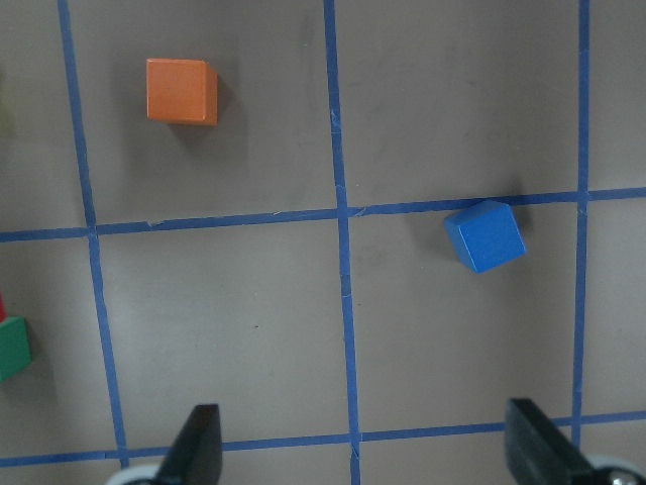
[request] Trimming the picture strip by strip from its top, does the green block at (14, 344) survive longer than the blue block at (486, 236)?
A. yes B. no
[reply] A
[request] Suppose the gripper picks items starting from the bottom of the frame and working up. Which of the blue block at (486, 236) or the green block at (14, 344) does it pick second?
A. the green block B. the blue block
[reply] B
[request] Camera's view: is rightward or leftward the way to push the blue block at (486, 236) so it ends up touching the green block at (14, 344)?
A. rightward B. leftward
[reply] B
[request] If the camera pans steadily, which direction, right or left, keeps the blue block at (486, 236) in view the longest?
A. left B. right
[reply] B
